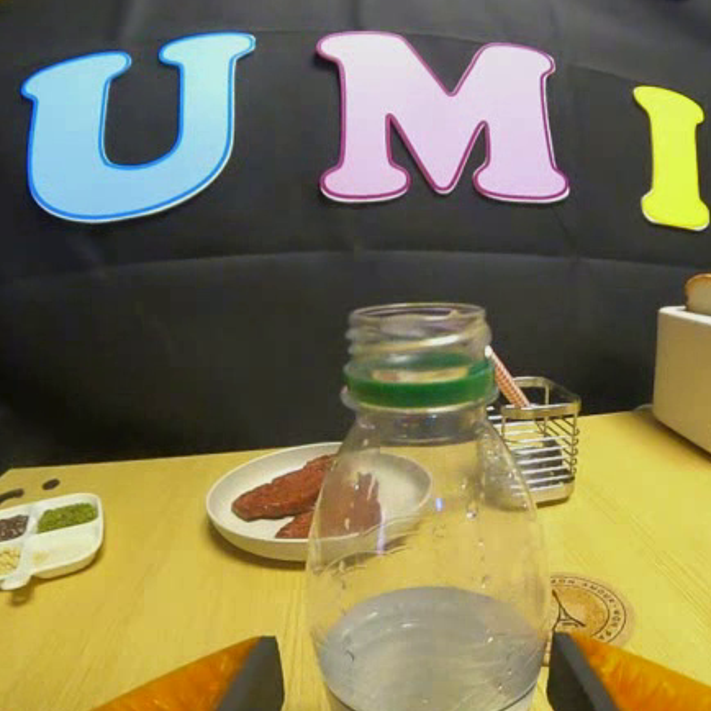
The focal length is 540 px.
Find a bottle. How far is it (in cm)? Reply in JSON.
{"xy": [425, 556], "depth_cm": 10.4}
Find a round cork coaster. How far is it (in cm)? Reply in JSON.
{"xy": [592, 613], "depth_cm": 28.6}
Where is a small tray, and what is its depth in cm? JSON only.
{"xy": [31, 556], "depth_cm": 34.1}
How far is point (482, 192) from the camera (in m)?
0.63
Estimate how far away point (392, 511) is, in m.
0.10
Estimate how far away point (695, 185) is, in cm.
74.4
